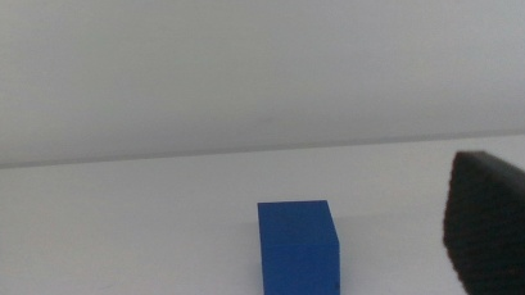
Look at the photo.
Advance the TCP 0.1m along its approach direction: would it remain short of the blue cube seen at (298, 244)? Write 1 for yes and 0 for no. 1
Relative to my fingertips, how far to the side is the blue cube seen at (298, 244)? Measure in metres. right by 0.061
